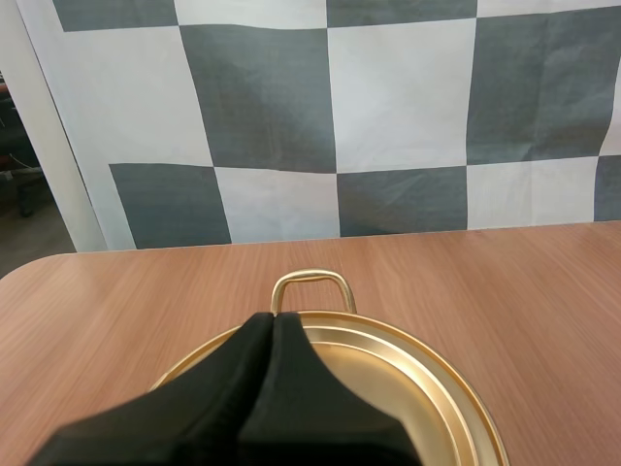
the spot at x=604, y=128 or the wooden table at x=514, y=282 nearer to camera the wooden table at x=514, y=282
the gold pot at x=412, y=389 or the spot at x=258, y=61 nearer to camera the gold pot at x=412, y=389
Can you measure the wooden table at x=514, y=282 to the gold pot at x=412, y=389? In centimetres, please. around 22.2 centimetres
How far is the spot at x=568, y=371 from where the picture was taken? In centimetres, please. around 27.1 centimetres
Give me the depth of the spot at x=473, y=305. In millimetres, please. around 340 millimetres
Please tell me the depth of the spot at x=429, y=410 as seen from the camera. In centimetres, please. around 18.9 centimetres
